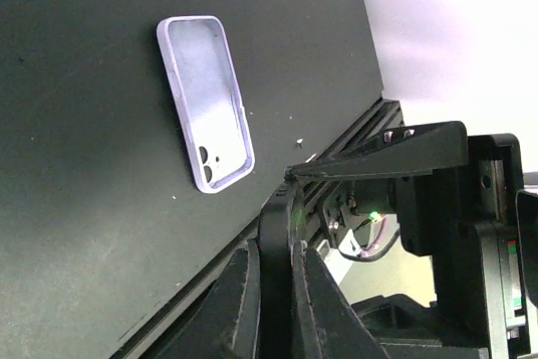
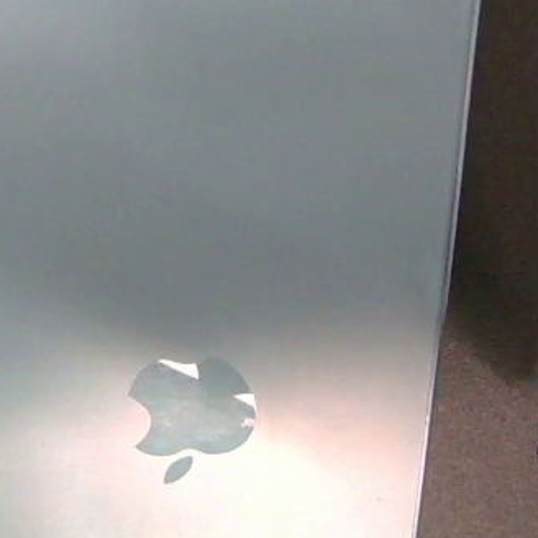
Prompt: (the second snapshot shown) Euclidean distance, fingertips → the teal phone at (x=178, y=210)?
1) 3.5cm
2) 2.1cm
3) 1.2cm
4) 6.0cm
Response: 1

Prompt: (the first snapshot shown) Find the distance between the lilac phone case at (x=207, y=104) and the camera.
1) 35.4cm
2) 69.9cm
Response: 1

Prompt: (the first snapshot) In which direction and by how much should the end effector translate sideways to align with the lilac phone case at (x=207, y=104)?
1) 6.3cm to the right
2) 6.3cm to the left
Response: 2

